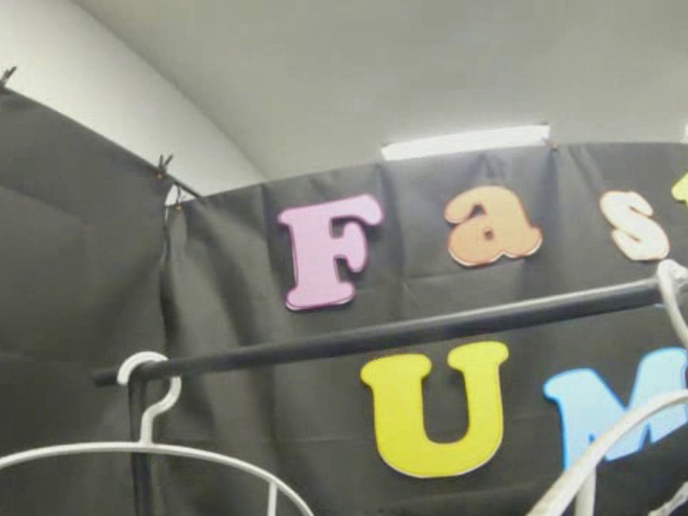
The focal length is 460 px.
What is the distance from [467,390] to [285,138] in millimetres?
2385

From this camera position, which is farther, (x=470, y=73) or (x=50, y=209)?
(x=470, y=73)

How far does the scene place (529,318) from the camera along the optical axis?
282 mm

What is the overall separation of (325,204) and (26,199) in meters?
0.819

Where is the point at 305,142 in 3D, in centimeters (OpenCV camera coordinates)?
(-22.1, -87.9, 294.3)

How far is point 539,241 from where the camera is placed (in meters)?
1.068

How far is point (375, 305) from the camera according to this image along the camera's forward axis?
112.7 cm

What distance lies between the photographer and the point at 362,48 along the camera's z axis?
2.270 m

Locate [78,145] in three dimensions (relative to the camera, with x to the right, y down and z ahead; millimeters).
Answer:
(-749, -416, 1145)

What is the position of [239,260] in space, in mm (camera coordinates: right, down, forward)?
(-308, 4, 1317)

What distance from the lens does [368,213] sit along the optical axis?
1270 millimetres

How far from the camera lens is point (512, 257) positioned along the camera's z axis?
3.518 feet

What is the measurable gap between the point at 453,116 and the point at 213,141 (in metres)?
1.481

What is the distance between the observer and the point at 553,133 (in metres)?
2.679

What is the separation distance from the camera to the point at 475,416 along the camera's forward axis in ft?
2.883

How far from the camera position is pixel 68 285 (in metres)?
0.921

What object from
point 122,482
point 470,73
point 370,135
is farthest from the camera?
point 370,135

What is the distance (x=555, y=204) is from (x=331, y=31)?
1.684 metres

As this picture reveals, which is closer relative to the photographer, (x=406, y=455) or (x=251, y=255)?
(x=406, y=455)

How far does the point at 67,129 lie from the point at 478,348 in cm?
129.2

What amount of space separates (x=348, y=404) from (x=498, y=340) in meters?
0.378

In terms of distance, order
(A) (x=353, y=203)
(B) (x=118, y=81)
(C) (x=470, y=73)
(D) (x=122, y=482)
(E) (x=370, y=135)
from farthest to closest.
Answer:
1. (E) (x=370, y=135)
2. (C) (x=470, y=73)
3. (B) (x=118, y=81)
4. (A) (x=353, y=203)
5. (D) (x=122, y=482)

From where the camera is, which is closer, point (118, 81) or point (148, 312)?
point (148, 312)
